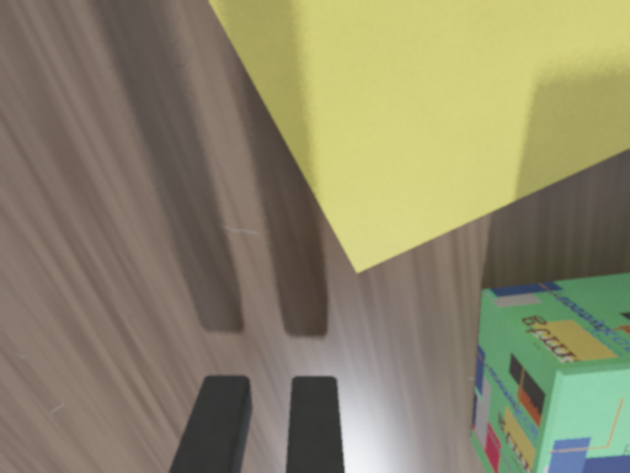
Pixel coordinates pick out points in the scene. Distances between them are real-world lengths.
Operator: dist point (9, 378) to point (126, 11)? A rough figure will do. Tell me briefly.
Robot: The distance is about 116 mm.
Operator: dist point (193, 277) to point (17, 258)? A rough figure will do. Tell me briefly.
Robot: The distance is about 47 mm.
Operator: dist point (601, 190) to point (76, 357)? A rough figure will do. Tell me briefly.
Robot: The distance is about 154 mm.
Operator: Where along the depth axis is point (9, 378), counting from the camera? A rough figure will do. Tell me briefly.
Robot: Maybe 99 mm.
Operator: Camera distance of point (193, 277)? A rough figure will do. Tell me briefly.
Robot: Roughly 85 mm from the viewpoint.
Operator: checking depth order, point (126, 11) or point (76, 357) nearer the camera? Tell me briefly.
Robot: It looks like point (126, 11) is nearer.
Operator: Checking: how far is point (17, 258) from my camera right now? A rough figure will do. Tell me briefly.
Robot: 83 mm from the camera.
